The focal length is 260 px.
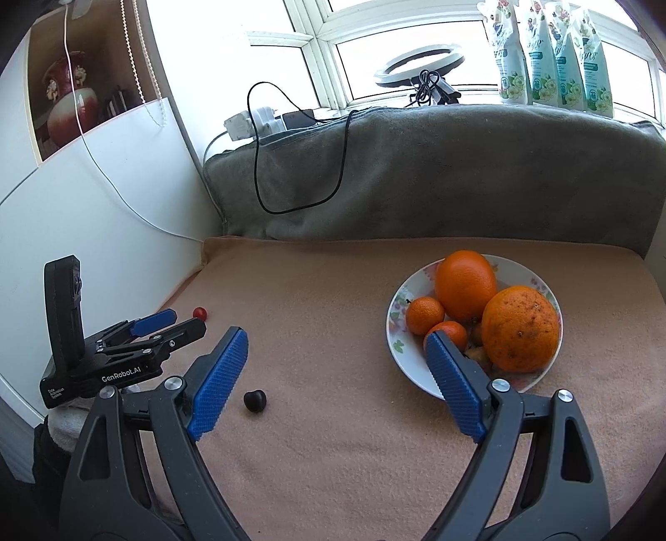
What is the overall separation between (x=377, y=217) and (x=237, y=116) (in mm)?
306

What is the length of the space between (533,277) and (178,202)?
0.609 meters

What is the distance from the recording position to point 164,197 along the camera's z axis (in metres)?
0.425

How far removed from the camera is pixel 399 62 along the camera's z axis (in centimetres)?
53.1

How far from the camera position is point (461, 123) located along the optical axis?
232mm

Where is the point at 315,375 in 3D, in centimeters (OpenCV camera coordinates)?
(-2.0, 11.7, 24.7)

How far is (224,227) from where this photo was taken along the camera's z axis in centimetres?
52.6

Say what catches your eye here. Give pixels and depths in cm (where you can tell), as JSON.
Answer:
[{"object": "grey blanket", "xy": [458, 175], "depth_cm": 26.8}, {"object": "floral plate", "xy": [400, 346], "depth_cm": 21.8}, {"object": "black cable", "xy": [300, 208]}]

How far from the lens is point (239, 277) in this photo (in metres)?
0.442

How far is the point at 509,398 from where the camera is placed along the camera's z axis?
0.199 ft

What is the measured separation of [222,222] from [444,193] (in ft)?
1.510

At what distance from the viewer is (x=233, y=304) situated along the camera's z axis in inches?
15.21

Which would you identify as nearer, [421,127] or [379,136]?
[421,127]

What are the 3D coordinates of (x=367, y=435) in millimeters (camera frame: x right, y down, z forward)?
(27, 145, 178)

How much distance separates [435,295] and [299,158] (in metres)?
0.257

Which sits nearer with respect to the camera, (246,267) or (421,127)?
(421,127)

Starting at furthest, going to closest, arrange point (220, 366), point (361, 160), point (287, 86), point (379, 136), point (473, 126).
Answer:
1. point (287, 86)
2. point (361, 160)
3. point (379, 136)
4. point (473, 126)
5. point (220, 366)

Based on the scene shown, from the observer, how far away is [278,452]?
181 millimetres
